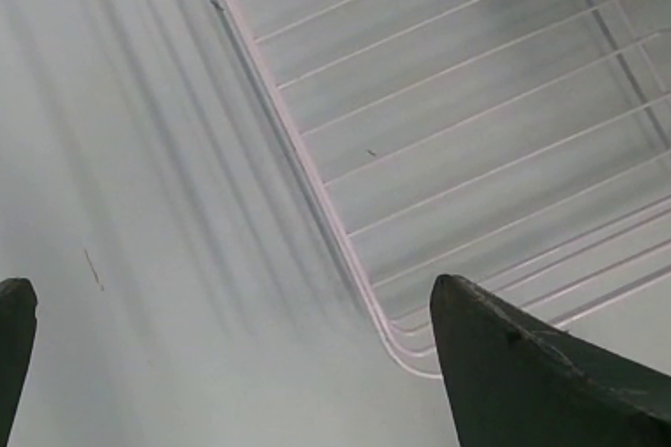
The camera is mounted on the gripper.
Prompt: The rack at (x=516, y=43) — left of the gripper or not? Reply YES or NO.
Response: NO.

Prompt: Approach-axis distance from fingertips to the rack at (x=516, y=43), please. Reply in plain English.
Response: Along the gripper's pointing direction, the rack at (x=516, y=43) lies ahead of the fingertips by 24.7 cm.

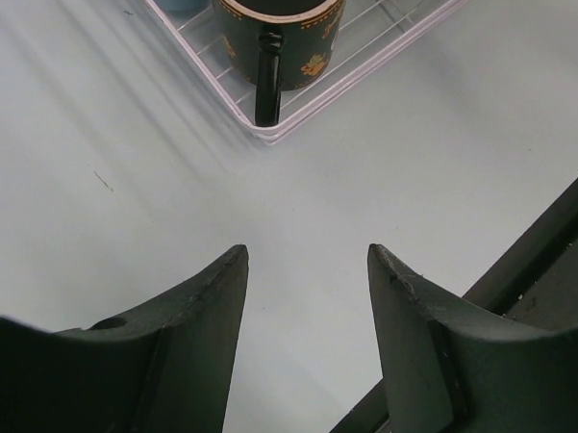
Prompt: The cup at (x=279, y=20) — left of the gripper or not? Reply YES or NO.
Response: YES.

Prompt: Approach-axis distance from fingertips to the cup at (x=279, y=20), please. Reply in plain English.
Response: Along the gripper's pointing direction, the cup at (x=279, y=20) lies ahead of the fingertips by 17.2 cm.

